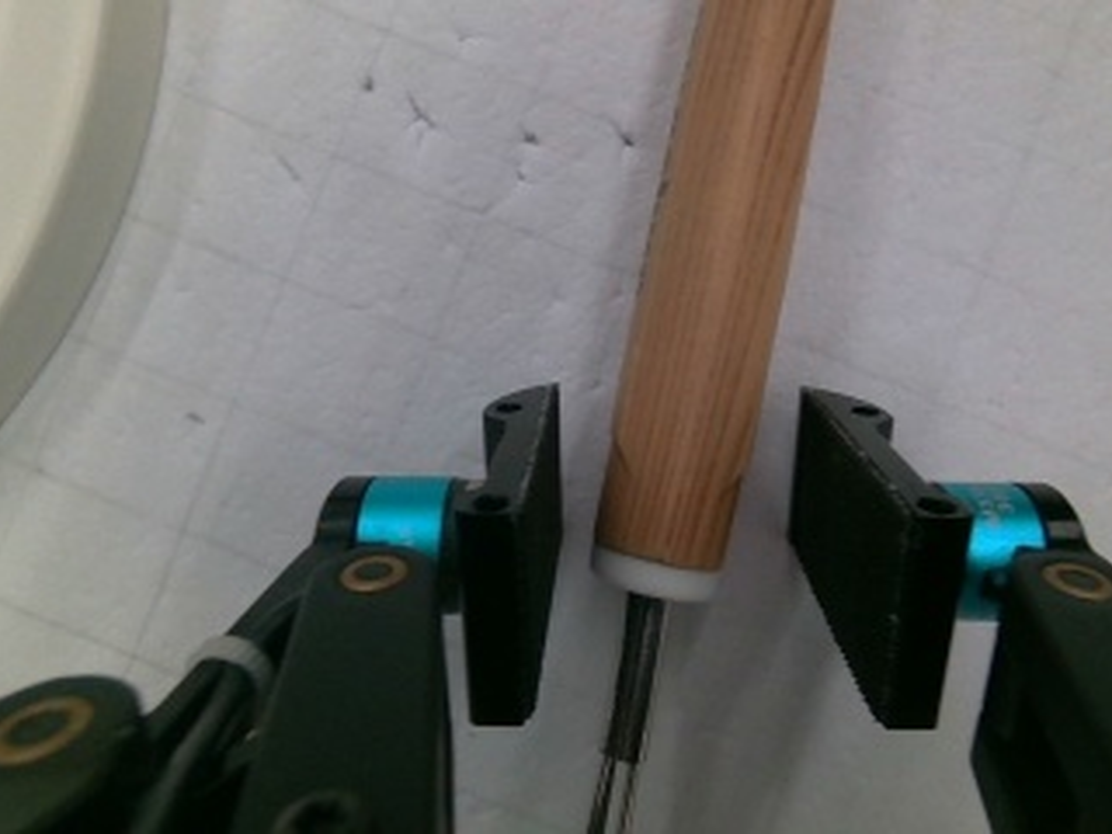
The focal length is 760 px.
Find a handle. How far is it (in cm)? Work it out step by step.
Location: (724, 262)
Edges: (645, 266), (782, 293)
Size in the image = sqrt((782 - 645)^2 + (293 - 266)^2) = 140 px
Real size: about 1.7 cm
Distance from the camera = focal length * real size / size in the image = 760 * 1.7 / 140 = 9.2 cm
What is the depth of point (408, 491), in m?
0.077
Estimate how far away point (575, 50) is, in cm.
11.2
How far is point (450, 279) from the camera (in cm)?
11.1
